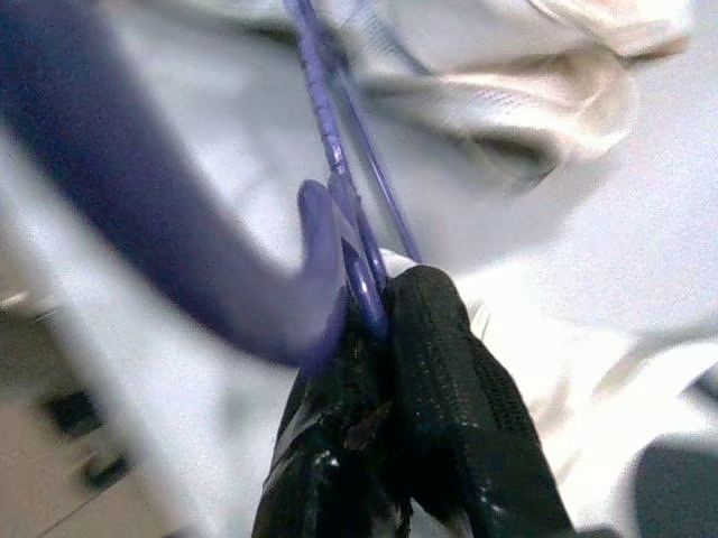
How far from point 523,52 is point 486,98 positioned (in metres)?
0.019

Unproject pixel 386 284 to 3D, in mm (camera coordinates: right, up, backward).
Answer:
(5, -4, -88)

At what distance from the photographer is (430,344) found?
66mm

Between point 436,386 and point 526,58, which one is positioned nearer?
point 436,386

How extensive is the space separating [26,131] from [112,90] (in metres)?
0.025

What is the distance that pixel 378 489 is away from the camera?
60mm

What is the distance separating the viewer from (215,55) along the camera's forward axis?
19.4 cm

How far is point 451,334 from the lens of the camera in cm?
6.8

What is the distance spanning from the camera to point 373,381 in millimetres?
66

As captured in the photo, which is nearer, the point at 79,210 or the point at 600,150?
the point at 79,210

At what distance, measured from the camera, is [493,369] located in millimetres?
65

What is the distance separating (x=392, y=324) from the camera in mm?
74

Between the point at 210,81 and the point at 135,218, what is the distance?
0.163 m

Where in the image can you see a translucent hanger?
(324, 123)

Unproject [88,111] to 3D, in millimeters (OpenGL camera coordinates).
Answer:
(-32, 18, -53)

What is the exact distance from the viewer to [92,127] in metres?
0.053

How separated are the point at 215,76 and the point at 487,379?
7.14 inches
